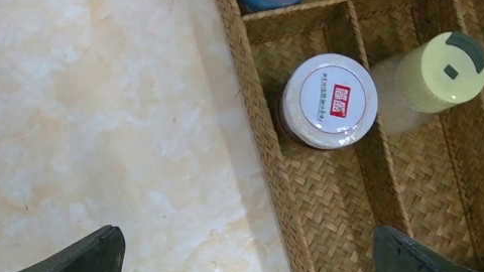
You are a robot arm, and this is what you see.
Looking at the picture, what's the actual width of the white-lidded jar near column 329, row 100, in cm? around 6.3 cm
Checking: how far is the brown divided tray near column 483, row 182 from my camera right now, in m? around 0.358 m
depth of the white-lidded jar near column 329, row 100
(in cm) around 28.1 cm
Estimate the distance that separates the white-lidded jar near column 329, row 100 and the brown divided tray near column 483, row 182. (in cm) around 17.1 cm
